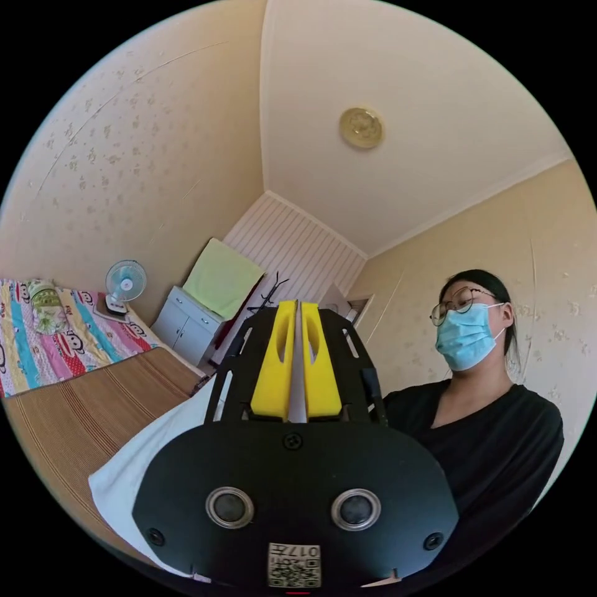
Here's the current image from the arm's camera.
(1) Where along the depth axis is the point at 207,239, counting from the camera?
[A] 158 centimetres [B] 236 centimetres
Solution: B
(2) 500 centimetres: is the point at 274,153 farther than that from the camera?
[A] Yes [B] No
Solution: B
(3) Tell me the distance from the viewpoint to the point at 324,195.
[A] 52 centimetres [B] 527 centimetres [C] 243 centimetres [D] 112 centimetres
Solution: C
